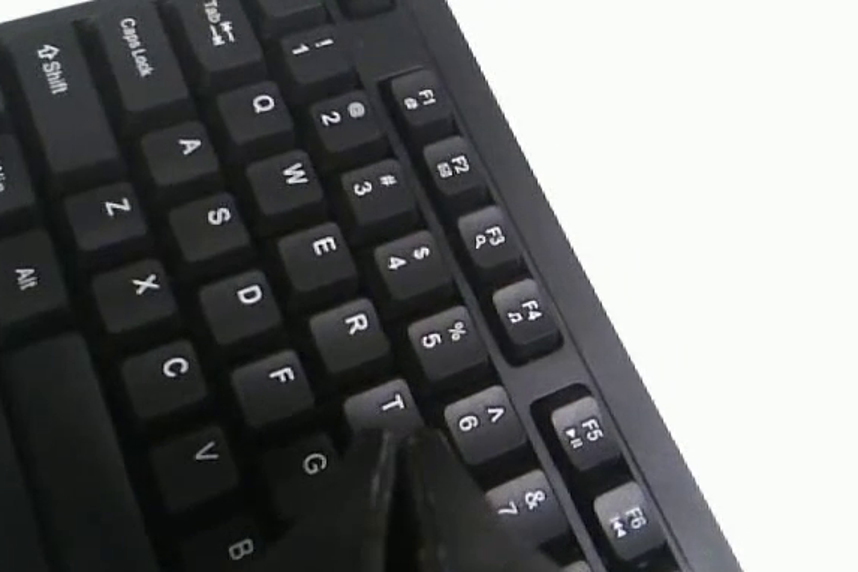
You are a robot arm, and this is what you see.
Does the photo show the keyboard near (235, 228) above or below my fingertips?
above
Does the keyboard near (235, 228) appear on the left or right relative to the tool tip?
left
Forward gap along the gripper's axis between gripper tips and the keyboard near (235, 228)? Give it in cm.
5.6 centimetres
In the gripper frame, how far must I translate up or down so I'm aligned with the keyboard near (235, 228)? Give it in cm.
up: 3.5 centimetres
